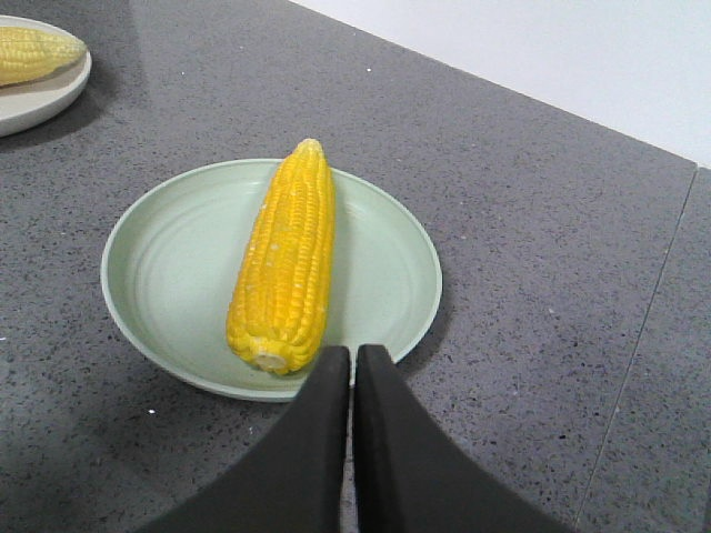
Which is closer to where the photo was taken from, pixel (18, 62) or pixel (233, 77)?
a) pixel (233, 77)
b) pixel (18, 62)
b)

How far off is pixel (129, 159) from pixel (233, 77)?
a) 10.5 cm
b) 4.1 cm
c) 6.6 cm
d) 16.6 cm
d)

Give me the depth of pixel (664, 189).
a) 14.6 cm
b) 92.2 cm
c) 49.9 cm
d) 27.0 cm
c)

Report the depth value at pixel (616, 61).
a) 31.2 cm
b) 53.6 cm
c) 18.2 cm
b)

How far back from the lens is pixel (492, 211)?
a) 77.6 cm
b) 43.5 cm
b)

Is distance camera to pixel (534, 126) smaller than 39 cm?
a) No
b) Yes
a)

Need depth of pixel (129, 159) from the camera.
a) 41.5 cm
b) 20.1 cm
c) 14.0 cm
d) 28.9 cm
a)

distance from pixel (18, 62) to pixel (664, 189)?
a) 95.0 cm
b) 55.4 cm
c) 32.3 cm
b)

